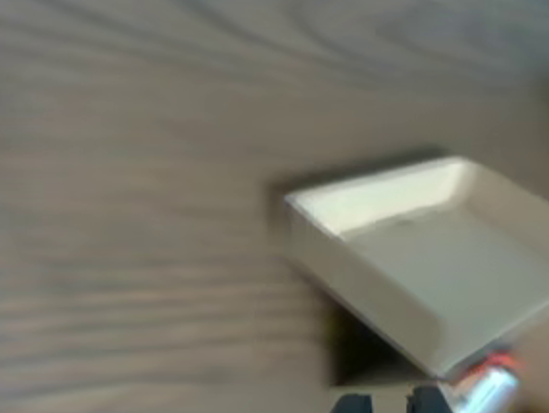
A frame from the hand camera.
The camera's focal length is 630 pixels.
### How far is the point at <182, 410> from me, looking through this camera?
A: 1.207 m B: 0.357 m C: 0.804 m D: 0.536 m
B

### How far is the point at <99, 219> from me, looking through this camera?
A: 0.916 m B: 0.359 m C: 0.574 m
B

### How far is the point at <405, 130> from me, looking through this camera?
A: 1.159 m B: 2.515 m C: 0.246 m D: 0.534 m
D

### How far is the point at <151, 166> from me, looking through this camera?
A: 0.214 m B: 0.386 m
B

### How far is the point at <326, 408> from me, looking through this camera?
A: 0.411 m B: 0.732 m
A

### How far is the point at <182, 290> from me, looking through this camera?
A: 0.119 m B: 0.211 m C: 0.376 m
C

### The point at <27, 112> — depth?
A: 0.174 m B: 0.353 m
B

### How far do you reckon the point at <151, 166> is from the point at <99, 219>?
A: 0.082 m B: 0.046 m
B

